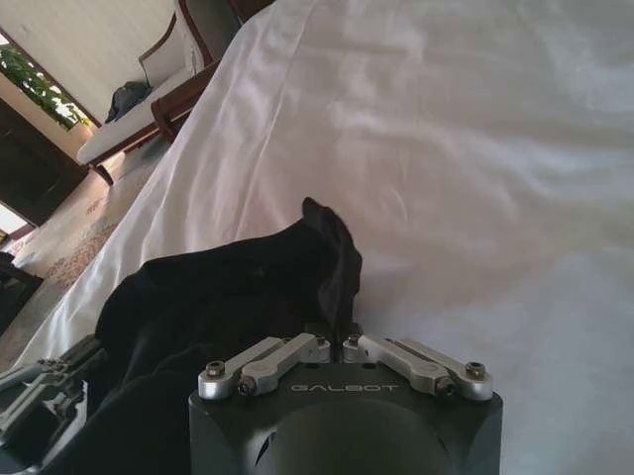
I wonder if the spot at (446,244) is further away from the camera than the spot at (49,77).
no
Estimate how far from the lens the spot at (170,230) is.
approx. 51.1cm
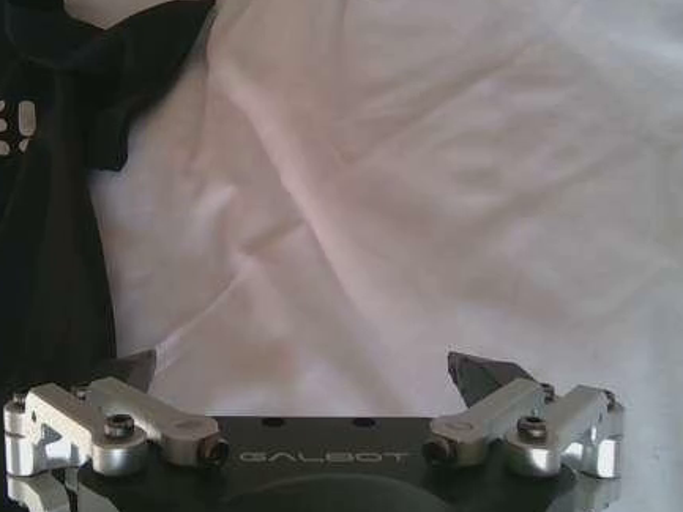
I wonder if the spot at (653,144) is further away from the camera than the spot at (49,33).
no
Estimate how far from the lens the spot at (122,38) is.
approx. 41.0cm
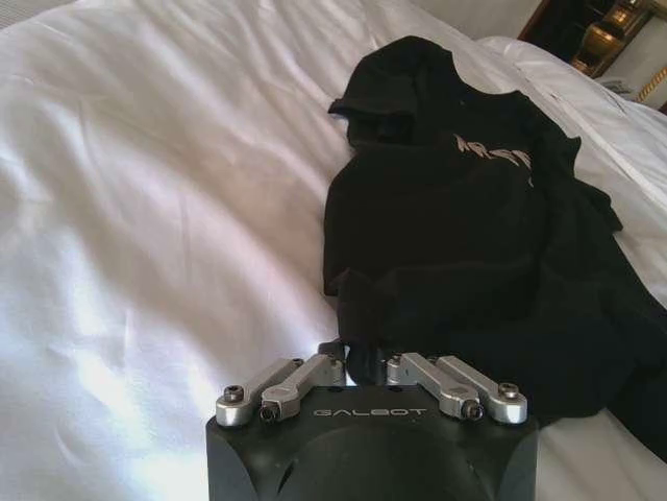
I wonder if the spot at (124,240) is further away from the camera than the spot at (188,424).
yes
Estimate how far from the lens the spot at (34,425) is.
approx. 14.4cm
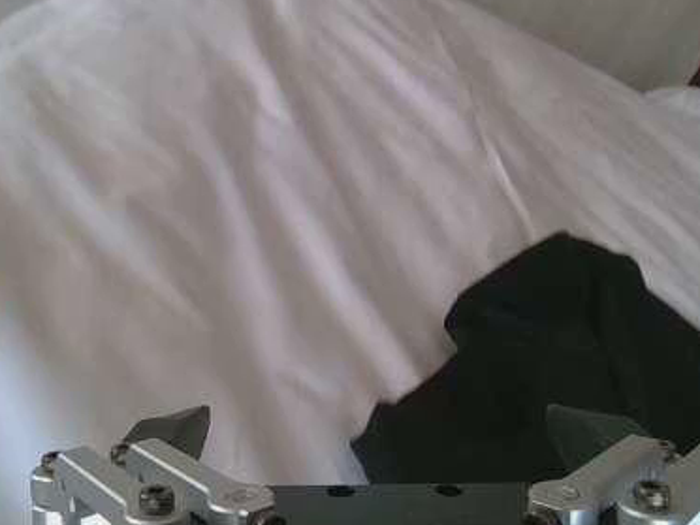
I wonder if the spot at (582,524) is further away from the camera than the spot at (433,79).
no
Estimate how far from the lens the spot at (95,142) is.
approx. 38.5cm
